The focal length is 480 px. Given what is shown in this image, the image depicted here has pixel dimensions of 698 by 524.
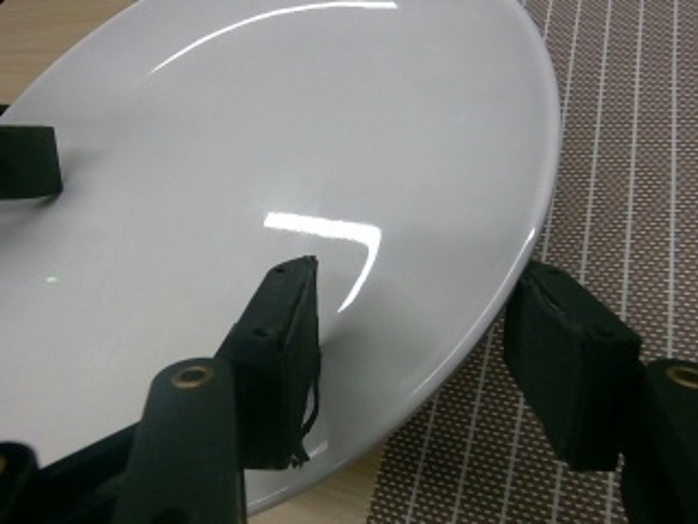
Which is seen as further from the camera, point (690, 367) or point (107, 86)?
point (107, 86)

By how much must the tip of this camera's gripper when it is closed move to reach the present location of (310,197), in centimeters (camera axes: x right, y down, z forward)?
(-2.4, -2.3, 1.0)

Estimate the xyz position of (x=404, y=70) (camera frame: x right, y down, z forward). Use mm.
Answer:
(15, -50, 124)

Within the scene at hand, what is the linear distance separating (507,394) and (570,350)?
8.0cm

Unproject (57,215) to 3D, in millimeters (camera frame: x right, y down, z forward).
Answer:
(-98, -16, 165)

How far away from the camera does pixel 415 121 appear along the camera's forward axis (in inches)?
4.43

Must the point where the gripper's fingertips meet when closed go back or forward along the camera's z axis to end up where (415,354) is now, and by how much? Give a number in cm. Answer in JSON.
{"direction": "back", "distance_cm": 2.8}

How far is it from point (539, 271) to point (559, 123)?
2.9 cm

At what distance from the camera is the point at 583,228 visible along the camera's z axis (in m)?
0.160

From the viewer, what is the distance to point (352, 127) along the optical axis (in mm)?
126

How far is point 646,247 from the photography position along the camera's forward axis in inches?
5.85

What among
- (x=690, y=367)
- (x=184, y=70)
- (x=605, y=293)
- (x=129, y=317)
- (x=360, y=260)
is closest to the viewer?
(x=690, y=367)

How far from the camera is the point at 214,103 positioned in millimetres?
166

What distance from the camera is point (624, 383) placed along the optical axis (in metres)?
0.066

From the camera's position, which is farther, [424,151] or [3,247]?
[3,247]

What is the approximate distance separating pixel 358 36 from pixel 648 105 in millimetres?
116

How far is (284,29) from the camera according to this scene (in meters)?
0.165

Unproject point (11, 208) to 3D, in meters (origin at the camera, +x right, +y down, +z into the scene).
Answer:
(-0.117, -0.019, 0.169)

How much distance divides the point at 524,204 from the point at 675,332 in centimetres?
8.5

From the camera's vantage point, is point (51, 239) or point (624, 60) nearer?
point (51, 239)

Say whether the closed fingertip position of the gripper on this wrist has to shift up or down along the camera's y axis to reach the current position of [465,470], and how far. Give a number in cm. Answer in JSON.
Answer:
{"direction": "down", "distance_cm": 5.4}

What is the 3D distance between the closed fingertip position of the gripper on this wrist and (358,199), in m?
0.024

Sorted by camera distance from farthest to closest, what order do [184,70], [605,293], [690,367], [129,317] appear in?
[184,70], [605,293], [129,317], [690,367]

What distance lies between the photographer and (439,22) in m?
0.123

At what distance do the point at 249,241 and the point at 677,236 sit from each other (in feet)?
0.437

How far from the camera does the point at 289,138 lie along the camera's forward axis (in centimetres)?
13.9
